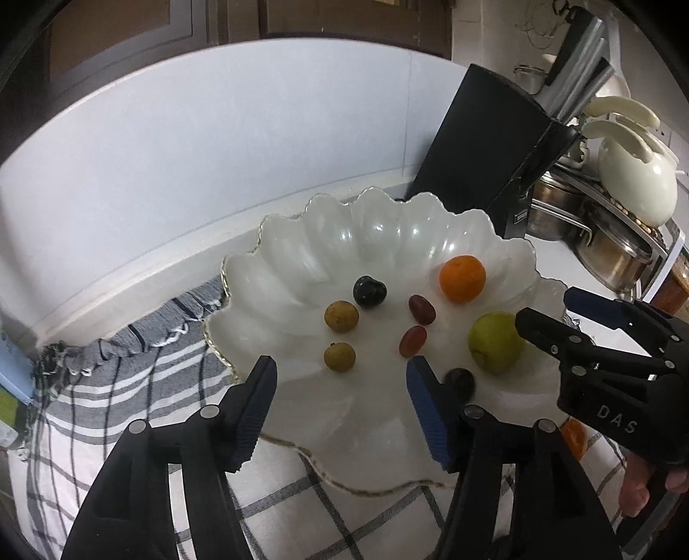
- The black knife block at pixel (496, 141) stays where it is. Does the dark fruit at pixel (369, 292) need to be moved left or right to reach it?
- right
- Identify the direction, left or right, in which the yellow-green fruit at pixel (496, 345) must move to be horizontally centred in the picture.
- left
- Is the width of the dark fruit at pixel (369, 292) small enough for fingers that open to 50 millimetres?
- yes
